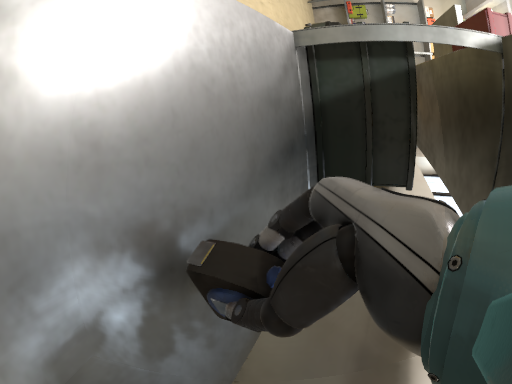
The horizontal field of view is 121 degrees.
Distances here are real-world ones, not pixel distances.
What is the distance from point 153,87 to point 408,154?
565 millimetres

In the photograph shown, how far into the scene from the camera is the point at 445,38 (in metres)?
0.29

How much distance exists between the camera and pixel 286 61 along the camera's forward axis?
0.38 m

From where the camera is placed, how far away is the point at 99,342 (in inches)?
4.31

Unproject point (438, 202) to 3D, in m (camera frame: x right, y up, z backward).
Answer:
(0.059, -0.003, -0.063)

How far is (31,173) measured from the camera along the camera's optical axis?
8.0 cm

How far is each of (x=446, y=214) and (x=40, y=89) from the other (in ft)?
0.57

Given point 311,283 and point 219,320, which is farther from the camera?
point 219,320

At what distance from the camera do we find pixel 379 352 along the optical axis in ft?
1.25

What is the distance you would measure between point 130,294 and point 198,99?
16.1 cm

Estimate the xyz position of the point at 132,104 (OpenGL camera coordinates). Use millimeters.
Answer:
(-78, 56, -133)

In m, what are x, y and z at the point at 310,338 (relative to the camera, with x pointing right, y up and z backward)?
(0.121, -0.325, -0.458)

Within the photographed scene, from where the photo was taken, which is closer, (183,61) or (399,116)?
(183,61)

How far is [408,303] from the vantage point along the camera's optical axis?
0.159ft

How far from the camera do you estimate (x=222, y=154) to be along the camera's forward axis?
230 millimetres

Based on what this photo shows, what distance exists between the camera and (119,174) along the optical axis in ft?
0.43

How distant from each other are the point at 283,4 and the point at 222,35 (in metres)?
3.08

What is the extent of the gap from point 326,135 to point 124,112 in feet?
1.72

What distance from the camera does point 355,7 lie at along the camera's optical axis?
334.6 centimetres

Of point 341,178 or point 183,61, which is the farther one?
point 183,61

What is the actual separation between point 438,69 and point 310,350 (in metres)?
1.02

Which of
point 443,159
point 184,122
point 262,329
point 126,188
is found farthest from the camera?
point 443,159

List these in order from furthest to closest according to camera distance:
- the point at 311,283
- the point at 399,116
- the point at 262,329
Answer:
the point at 399,116
the point at 262,329
the point at 311,283
